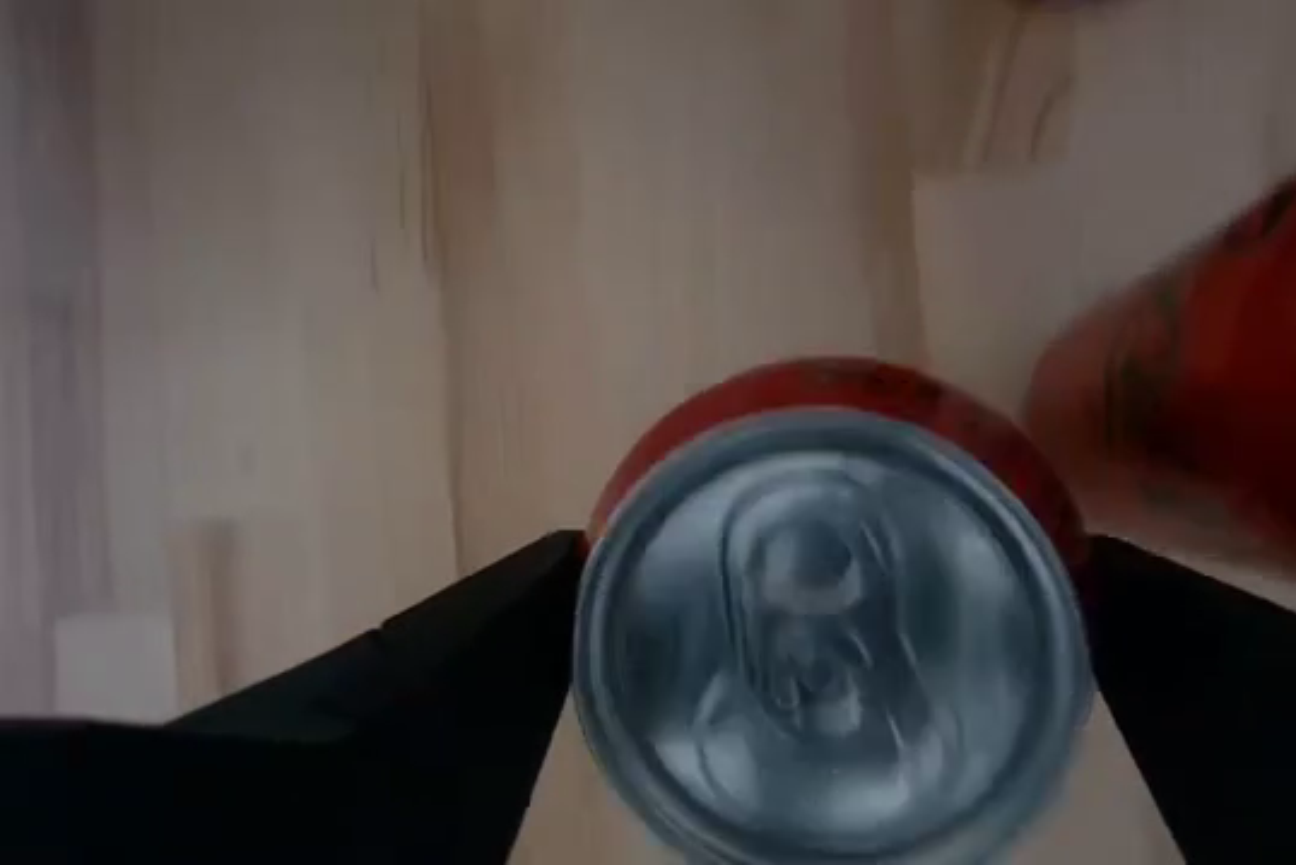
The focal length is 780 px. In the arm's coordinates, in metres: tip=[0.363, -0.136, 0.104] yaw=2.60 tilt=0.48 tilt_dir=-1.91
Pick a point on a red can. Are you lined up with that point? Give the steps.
Red can: pixel (829, 630)
Where the gripper would land: (838, 574)
Gap right in the picture: about -0.001 m
Gap up in the picture: about -0.005 m
Picture right, in the arm's axes = (cos(yaw), sin(yaw)) = (cos(2.60), sin(2.60)) = (-0.857, 0.516)
Picture up, in the arm's axes = (-sin(yaw), cos(yaw)) = (-0.516, -0.857)
Move = gap right * picture right + gap up * picture up = -0.001 * (-0.857, 0.516) + (-0.005) * (-0.516, -0.857) = (0.003, 0.004) m
Goal = tip + move = (0.363, -0.136) + (0.003, 0.004) = (0.366, -0.132) m
Length of the move = sqrt(0.003^2 + 0.004^2) = 0.005 m
Lined up (within 0.02 m)? 0.005 < 0.02, so yes
